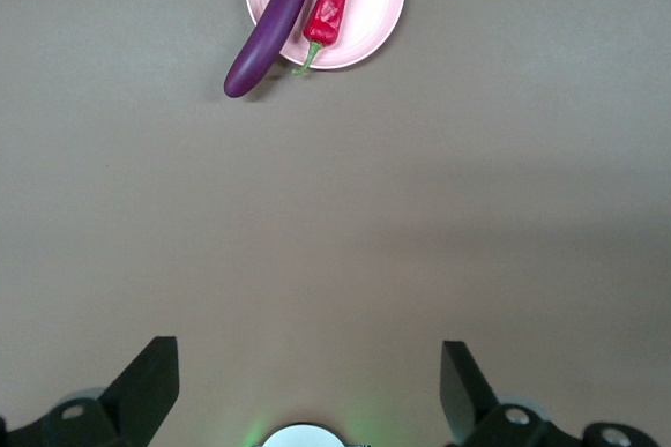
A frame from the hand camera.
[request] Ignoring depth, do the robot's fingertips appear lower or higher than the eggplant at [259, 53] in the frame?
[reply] Lower
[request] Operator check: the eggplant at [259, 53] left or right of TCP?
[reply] Left
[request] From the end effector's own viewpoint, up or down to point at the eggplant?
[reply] Up
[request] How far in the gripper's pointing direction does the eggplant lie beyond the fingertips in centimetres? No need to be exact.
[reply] 38 centimeters
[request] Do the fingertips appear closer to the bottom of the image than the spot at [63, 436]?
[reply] No
